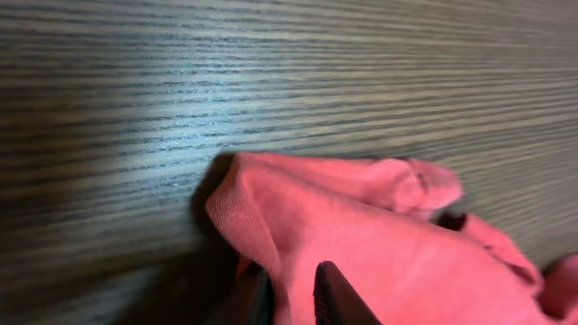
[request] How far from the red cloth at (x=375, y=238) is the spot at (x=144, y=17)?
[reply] My estimate is 0.105 meters.
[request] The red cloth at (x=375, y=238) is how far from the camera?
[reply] That's 0.120 meters.
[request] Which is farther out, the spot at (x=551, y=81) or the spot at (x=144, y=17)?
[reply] It's the spot at (x=551, y=81).
